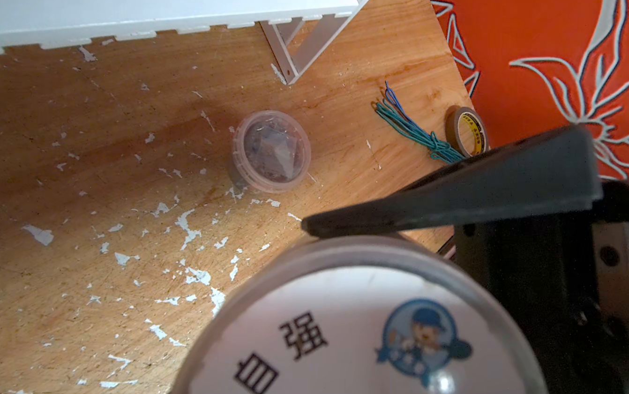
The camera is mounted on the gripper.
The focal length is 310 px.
Prompt: Distance of point 165,269 from the lens?
1: 123 centimetres 2: 29 centimetres 3: 60 centimetres
Response: 2

Prompt: Which has the lower depth value, point 344,344 or point 104,282?
1: point 104,282 2: point 344,344
Response: 2

Prompt: how far away is point 347,187 from the camera in this shot
1: 40 centimetres 2: 22 centimetres 3: 71 centimetres 4: 13 centimetres
Response: 1

Prompt: What distance is point 340,159 from the camera at?
1: 144 centimetres 2: 76 centimetres 3: 274 centimetres 4: 40 centimetres
Response: 4

Prompt: If you measured straight from point 165,269 to point 340,159 with a ruler, what would you get?
1: 15 centimetres 2: 22 centimetres 3: 50 centimetres 4: 33 centimetres
Response: 2

Prompt: Does the camera see point 328,330 from a shorter distance than point 115,250?
1: No 2: Yes
Response: 2

Prompt: What's the 3D distance point 104,282 to point 344,344?
1: 51 centimetres 2: 27 centimetres
Response: 2

Prompt: Checking: how far is point 347,187 from point 115,250?
1: 47 centimetres 2: 24 centimetres
Response: 2

